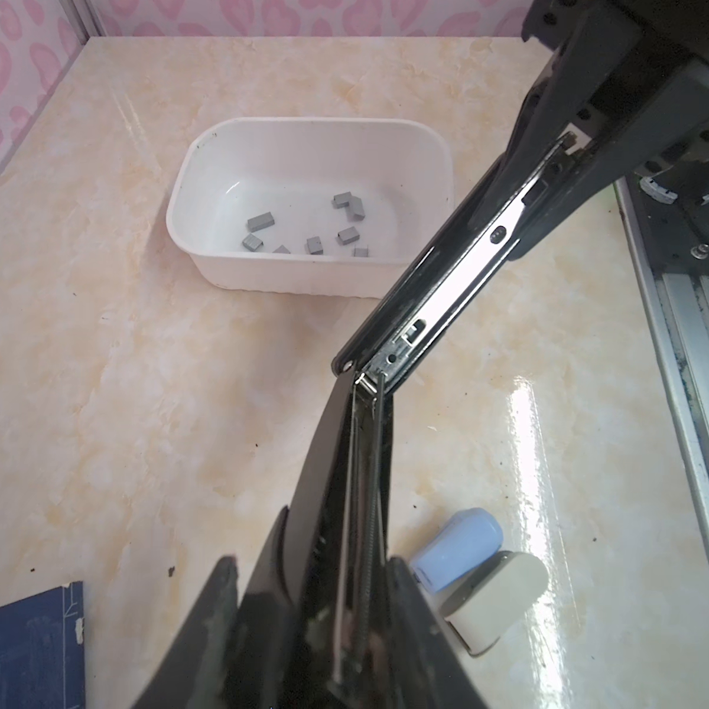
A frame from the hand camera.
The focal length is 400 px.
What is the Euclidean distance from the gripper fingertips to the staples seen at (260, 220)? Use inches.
about 14.5 inches
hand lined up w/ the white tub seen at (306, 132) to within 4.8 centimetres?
no
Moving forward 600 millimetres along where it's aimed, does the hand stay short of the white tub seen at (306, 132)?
no
